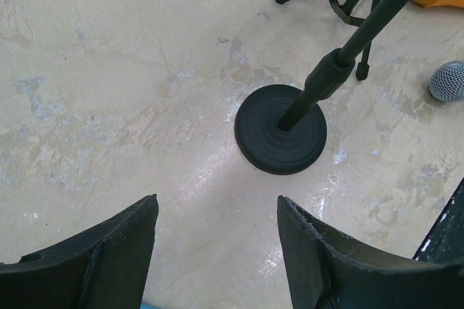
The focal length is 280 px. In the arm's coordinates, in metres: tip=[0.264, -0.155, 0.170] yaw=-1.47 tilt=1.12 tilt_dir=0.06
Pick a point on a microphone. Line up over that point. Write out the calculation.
Microphone: pixel (459, 76)
Where the gripper would land: (208, 218)
Gap right in the image ≈ 0.298 m
Gap up in the image ≈ 0.169 m
Image right, in the arm's axes = (cos(yaw), sin(yaw)) = (cos(-1.47), sin(-1.47)) = (0.101, -0.995)
Image up, in the arm's axes = (-sin(yaw), cos(yaw)) = (0.995, 0.101)
Move = gap right × image right + gap up × image up = 0.298 × (0.101, -0.995) + 0.169 × (0.995, 0.101) = (0.198, -0.279) m
Goal = tip + move = (0.264, -0.155) + (0.198, -0.279) = (0.462, -0.434) m
Distance to move = √(0.198² + (-0.279)²) = 0.342 m
Already lined up (within 0.02 m)? 0.342 ≥ 0.02, so no
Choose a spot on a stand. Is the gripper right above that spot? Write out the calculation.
Stand: pixel (279, 119)
Where the gripper would land: (208, 218)
Gap right in the image ≈ 0.078 m
Gap up in the image ≈ 0.112 m
Image right, in the arm's axes = (cos(yaw), sin(yaw)) = (cos(-1.47), sin(-1.47)) = (0.101, -0.995)
Image up, in the arm's axes = (-sin(yaw), cos(yaw)) = (0.995, 0.101)
Move = gap right × image right + gap up × image up = 0.078 × (0.101, -0.995) + 0.112 × (0.995, 0.101) = (0.119, -0.066) m
Goal = tip + move = (0.264, -0.155) + (0.119, -0.066) = (0.383, -0.221) m
Distance to move = √(0.119² + (-0.066)²) = 0.136 m
Lined up (within 0.02 m)? 0.136 ≥ 0.02, so no
